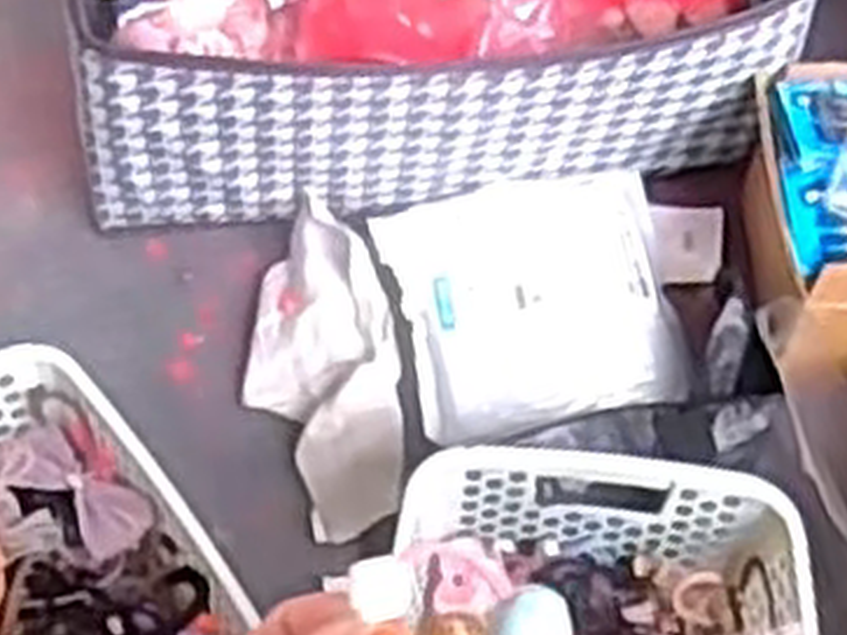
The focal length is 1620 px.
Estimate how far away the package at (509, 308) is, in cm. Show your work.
Edge pixels: (413, 368), (669, 302)
Actual size ≈ 15.1 cm
Size in the image = √((669 - 413)² + (368 - 302)²) = 264 px
Distance from the camera = focal length · actual size / size in the image = 1620 · 15.1 / 264 = 92.7 cm
